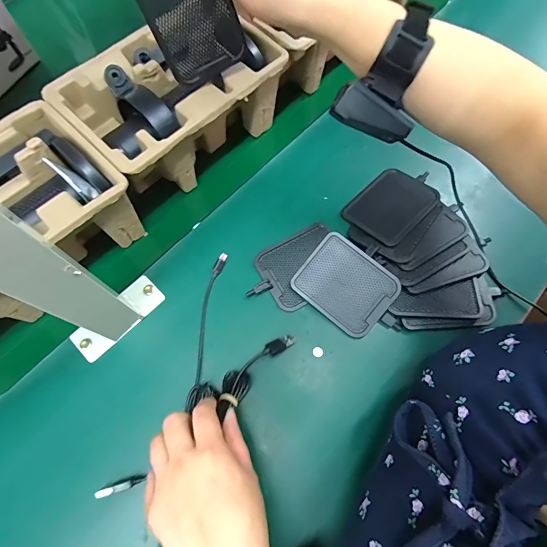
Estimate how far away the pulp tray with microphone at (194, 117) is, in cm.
42.7
